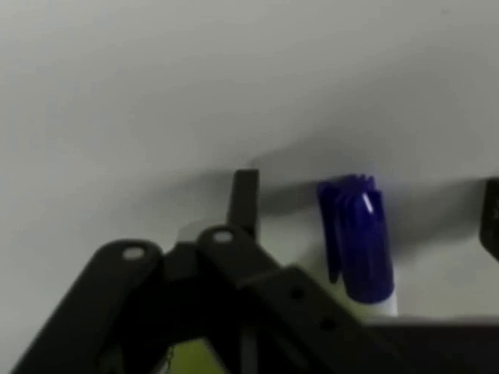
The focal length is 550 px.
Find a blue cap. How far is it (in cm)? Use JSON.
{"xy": [350, 197], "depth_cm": 15.9}
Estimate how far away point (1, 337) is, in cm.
21.5
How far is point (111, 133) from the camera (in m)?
0.167
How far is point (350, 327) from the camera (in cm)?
8.6
